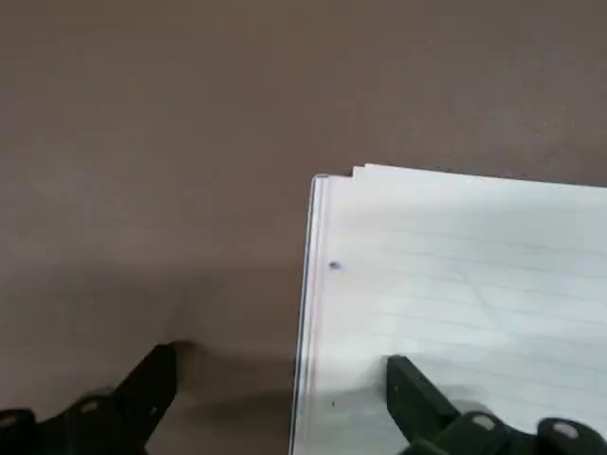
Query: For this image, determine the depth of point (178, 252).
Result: Approx. 5.9 inches
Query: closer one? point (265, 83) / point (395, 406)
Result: Point (395, 406)
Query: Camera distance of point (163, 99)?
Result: Approx. 6.0 inches
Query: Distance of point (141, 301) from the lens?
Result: Approx. 6.0 inches
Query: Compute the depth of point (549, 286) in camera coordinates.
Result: Approx. 5.2 inches
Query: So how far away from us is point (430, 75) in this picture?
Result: Approx. 5.6 inches
